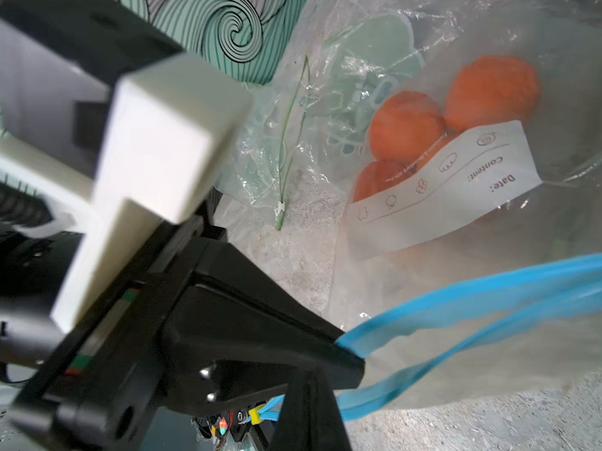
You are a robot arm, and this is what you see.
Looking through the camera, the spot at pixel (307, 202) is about 0.43 meters away.
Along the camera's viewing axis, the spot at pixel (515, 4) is 0.29 meters out.
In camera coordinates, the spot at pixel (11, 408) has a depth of 0.08 meters.
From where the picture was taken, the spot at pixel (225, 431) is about 0.40 meters away.
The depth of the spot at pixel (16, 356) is 0.11 meters.
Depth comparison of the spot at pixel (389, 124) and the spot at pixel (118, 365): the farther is the spot at pixel (389, 124).
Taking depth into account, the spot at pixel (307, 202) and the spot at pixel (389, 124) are 0.17 meters apart.
